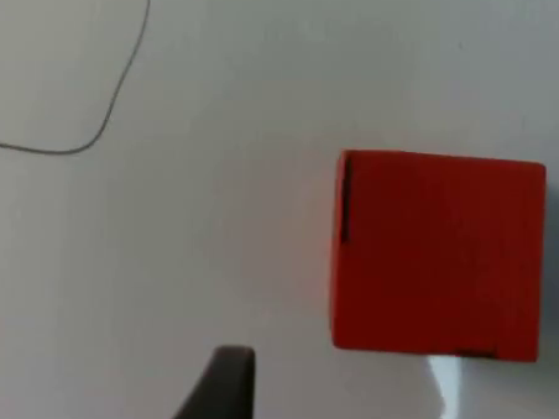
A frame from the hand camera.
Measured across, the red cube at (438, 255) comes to five centimetres.
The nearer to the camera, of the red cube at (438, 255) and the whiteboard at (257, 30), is the red cube.
